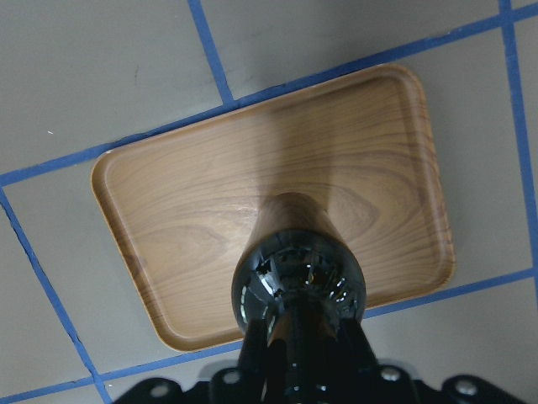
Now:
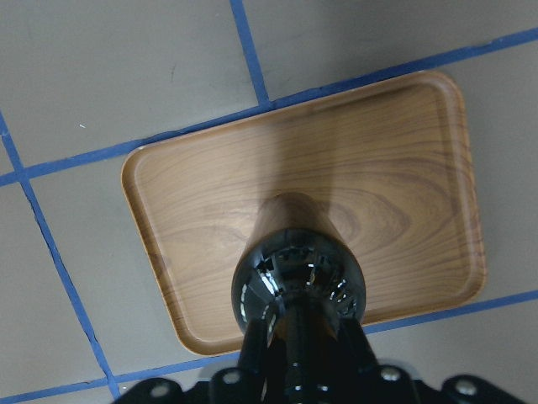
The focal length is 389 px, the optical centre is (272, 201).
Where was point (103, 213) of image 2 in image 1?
[77, 217]
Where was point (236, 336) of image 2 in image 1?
[217, 331]
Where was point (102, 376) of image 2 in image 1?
[88, 375]
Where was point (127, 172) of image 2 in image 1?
[97, 177]
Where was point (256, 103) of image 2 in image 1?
[221, 103]
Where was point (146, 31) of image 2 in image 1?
[107, 35]
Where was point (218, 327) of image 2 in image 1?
[198, 323]
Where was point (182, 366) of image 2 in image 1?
[165, 362]
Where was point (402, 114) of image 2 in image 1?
[365, 108]
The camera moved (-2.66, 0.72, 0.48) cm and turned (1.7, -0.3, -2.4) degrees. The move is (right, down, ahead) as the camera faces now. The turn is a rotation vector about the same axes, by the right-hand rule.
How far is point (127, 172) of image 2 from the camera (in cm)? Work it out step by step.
Match in image 1: (97, 177)
Lens distortion: small
Without the rotation = (97, 177) rotated by (-1.7, 0.3, 2.4) degrees = (101, 181)
Parallax in x = 101 - 127 = -26 px
Pixels from centre = 101 - 272 = -171 px
Depth = (focal length × move right - pixels from centre × move ahead) / parallax = (389 × (-2.66) - (-171) × 0.48) / (-26) = (-1034.74 - (-82.08)) / (-26) = -952.66 / (-26) = 36.6 cm
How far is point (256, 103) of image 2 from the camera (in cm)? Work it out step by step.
Match in image 1: (221, 103)
Lens distortion: small
Without the rotation = (221, 103) rotated by (-1.7, 0.3, 2.4) degrees = (227, 113)
Parallax in x = 227 - 256 = -29 px
Pixels from centre = 227 - 272 = -45 px
Depth = (focal length × move right - pixels from centre × move ahead) / parallax = (389 × (-2.66) - (-45) × 0.48) / (-29) = (-1034.74 - (-21.6)) / (-29) = -1013.14 / (-29) = 34.9 cm
